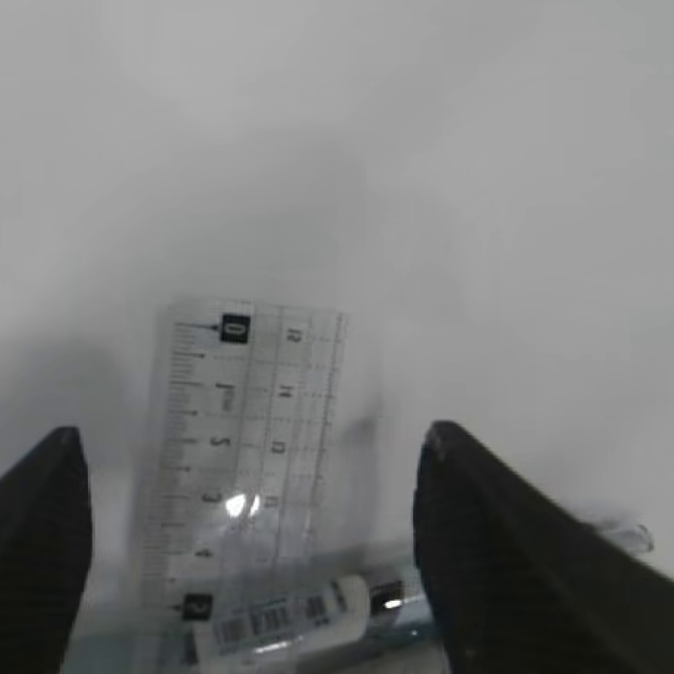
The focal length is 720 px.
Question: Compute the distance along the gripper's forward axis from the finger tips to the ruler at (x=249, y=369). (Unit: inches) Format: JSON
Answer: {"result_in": 0.7}

